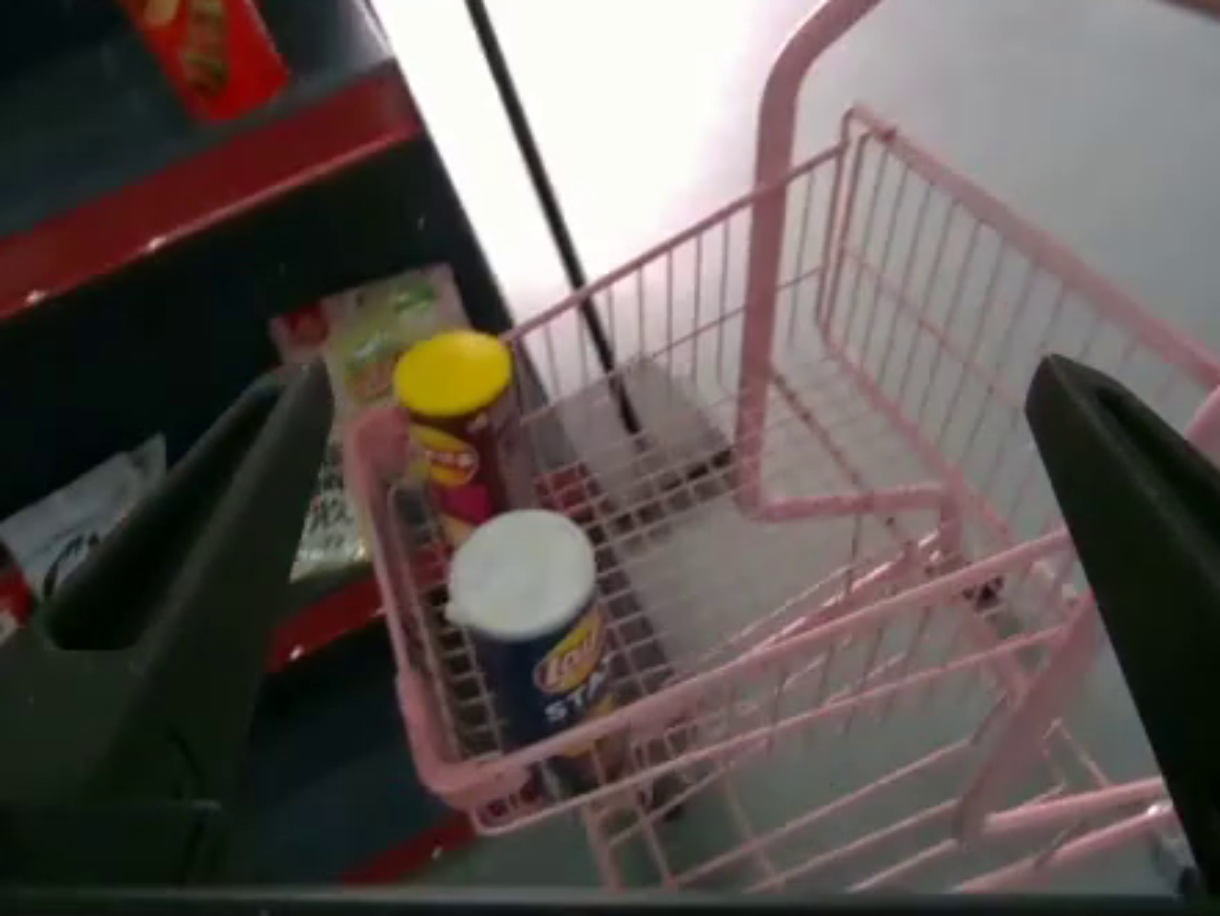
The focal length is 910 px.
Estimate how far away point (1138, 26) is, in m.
1.918
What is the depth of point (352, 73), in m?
0.540
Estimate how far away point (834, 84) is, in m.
2.070
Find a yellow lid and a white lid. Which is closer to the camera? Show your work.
Yellow lid: at (452, 372), depth ≈ 52.0 cm
White lid: at (527, 557), depth ≈ 41.7 cm
Comparison: 41.7 < 52.0
Closer to the camera: white lid
